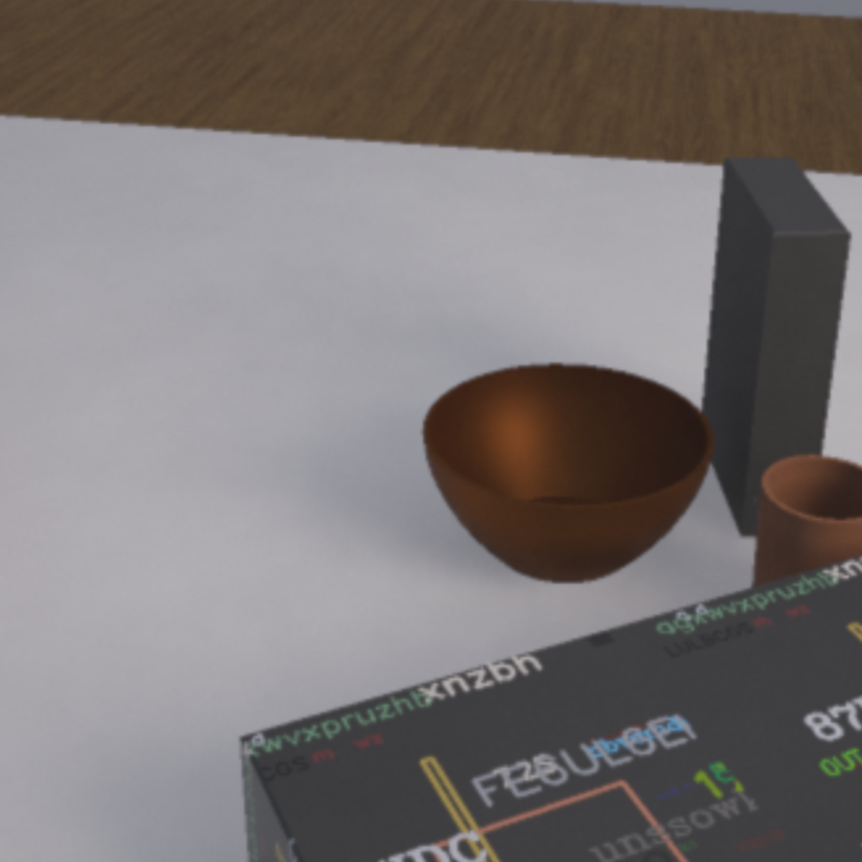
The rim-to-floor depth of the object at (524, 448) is 0.035 meters.
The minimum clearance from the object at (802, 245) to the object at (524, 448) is 0.011 meters.
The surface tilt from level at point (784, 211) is 0 degrees.
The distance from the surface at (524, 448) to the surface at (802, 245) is 0.108 meters.
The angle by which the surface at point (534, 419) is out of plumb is 25 degrees.
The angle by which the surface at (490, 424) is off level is 66 degrees.
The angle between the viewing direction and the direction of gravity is 60 degrees.
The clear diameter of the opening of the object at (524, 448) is 0.077 meters.
